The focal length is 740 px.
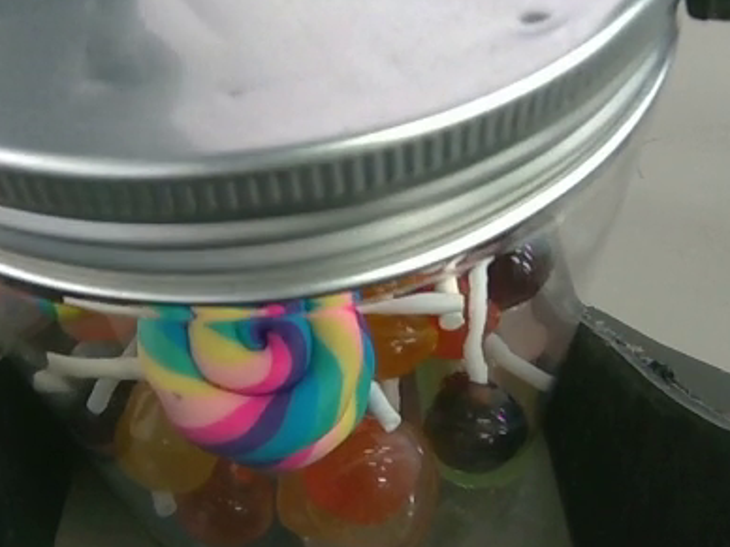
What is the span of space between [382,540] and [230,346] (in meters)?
0.050

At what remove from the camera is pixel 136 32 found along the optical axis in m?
0.053

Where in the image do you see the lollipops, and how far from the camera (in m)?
(256, 378), 0.072 m

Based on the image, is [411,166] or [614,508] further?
[614,508]

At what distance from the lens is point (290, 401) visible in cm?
7.5

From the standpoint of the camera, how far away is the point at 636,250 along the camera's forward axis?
0.170 metres

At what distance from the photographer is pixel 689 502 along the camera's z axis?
0.294 feet

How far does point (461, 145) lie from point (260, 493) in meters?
0.058

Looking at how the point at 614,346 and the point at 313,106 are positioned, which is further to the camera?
the point at 614,346

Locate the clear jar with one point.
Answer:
(533,312)

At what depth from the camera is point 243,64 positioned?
51 mm

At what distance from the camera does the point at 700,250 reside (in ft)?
0.559

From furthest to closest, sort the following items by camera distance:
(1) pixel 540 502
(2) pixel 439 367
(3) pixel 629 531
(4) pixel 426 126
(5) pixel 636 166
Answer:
1. (5) pixel 636 166
2. (1) pixel 540 502
3. (3) pixel 629 531
4. (2) pixel 439 367
5. (4) pixel 426 126

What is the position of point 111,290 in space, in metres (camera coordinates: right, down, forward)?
(-0.019, 0.001, 0.055)

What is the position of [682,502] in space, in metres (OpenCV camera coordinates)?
(0.037, 0.027, 0.091)

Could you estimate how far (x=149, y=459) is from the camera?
0.091 metres

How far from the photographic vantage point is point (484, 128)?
5.1cm

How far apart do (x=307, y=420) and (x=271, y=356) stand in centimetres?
1.1

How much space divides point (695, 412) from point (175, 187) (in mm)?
67
